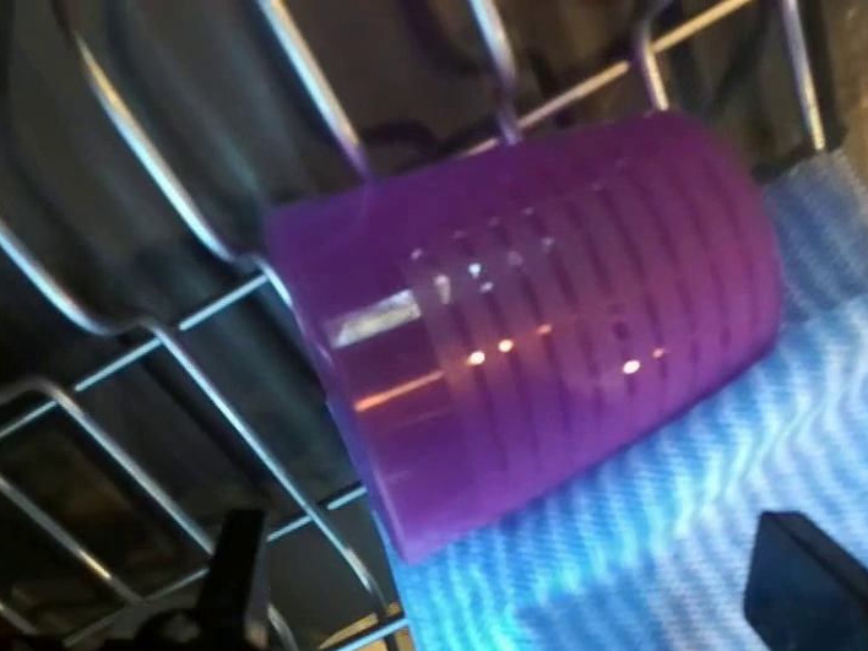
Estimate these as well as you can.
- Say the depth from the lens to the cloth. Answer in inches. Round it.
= 7
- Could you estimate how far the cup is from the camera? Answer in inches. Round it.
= 6
